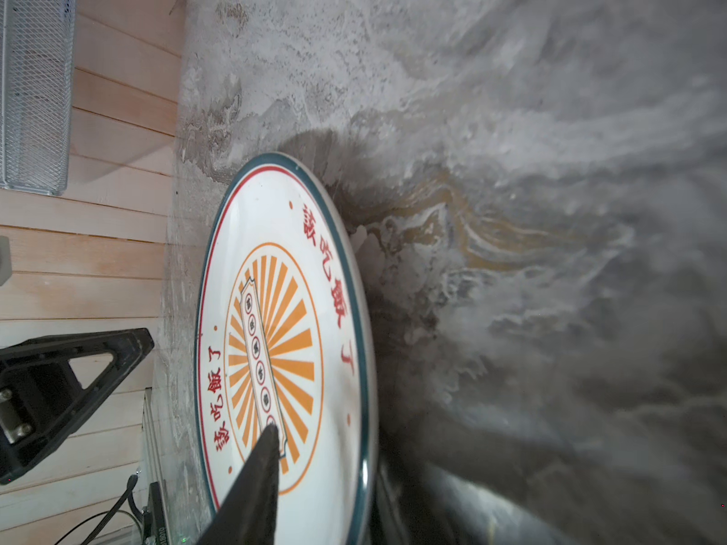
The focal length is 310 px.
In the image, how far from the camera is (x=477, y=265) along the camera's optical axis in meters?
0.078

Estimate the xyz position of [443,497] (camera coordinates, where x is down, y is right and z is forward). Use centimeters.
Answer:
(5.3, 1.9, 8.1)

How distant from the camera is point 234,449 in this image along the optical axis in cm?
16.6

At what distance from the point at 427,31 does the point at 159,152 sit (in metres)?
0.573

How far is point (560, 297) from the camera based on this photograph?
6.5cm

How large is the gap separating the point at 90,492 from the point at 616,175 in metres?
0.840

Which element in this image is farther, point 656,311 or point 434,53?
point 434,53

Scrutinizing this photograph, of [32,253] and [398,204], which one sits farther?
[32,253]

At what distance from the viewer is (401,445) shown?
9.1 cm

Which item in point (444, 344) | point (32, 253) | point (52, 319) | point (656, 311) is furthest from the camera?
point (52, 319)

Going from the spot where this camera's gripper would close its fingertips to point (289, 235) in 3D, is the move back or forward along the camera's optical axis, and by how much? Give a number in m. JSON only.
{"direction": "forward", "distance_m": 0.037}

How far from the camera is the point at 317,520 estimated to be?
10.3 centimetres

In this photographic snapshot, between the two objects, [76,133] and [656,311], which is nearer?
[656,311]

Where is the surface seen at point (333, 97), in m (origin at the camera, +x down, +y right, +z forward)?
(-0.069, -0.014, 0.126)

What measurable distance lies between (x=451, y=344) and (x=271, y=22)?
0.203m

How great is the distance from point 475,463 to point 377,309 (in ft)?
0.148

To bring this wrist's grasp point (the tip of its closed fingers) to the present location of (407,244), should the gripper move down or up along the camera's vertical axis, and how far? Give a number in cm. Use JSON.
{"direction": "up", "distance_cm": 5.7}

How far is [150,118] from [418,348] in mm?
612

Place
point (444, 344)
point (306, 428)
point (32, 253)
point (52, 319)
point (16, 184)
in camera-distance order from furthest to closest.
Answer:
point (52, 319)
point (32, 253)
point (16, 184)
point (306, 428)
point (444, 344)

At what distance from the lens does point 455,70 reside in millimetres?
85

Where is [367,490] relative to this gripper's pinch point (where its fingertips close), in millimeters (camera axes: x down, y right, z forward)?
(0, 15, -19)

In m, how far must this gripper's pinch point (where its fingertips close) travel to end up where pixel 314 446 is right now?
0.021

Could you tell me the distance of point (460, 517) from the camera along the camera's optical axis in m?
0.078

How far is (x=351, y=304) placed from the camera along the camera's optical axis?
0.078 metres

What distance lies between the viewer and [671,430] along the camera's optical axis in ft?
0.178

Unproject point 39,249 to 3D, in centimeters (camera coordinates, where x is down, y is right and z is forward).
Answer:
(-3.4, -51.3, 41.5)

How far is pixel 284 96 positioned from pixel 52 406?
22.4cm
